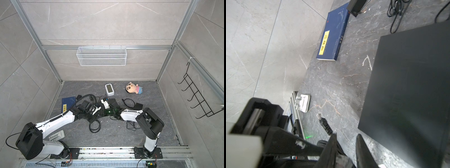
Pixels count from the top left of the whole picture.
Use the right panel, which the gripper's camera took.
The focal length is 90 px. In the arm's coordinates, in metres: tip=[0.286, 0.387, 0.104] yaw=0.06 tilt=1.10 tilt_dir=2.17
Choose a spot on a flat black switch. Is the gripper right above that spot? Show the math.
Flat black switch: pixel (413, 87)
Going straight down, the gripper lands at: (377, 134)
Offset right in the image ≈ 0.059 m
Offset up in the image ≈ 0.051 m
Image right, in the arm's axes = (cos(yaw), sin(yaw)) = (cos(0.06), sin(0.06)) = (0.998, 0.060)
Image up, in the arm's axes = (-sin(yaw), cos(yaw)) = (-0.060, 0.998)
Move = offset right × image right + offset up × image up = 0.059 × (0.998, 0.060) + 0.051 × (-0.060, 0.998) = (0.056, 0.054) m
Target = tip + move = (0.286, 0.387) + (0.056, 0.054) = (0.342, 0.441) m
Distance to move = √(0.056² + 0.054²) = 0.078 m
Lined up (within 0.02 m)? 0.078 ≥ 0.02, so no
